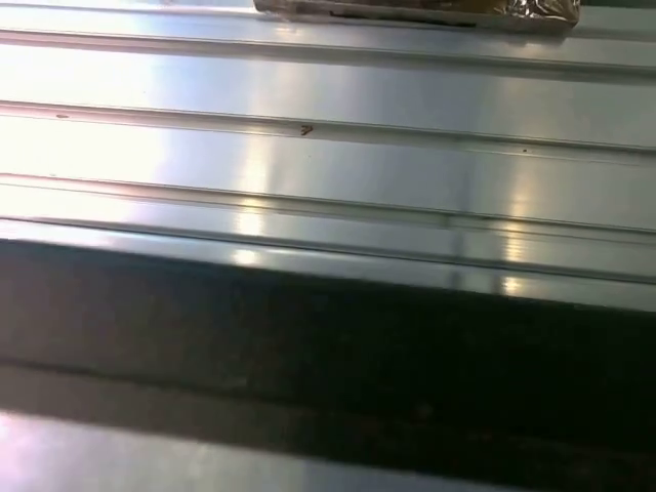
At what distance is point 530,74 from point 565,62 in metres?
0.018

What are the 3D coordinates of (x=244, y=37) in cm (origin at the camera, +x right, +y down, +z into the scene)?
(-4.5, -11.7, 21.9)

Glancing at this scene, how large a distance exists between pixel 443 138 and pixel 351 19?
82mm

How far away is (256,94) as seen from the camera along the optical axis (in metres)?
0.218

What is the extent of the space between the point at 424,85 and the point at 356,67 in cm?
3.8

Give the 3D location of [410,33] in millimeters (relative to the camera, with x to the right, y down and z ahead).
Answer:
(44, -116, 213)

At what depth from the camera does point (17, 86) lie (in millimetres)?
228

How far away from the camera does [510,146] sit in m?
0.205

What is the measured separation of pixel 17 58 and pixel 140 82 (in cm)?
7.5

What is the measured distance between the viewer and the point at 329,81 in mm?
215

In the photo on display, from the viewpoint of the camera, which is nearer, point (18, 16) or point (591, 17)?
point (591, 17)

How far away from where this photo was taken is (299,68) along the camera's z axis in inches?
8.54

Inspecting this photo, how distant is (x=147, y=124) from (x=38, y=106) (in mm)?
67

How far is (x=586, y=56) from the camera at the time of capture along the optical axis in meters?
0.204

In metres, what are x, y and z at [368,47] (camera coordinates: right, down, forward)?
(0.022, -0.108, 0.214)

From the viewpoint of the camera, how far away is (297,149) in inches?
8.38

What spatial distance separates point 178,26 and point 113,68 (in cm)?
4.4

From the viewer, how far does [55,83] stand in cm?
22.7

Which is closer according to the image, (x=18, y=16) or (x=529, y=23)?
(x=529, y=23)

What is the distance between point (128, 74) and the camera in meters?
0.224
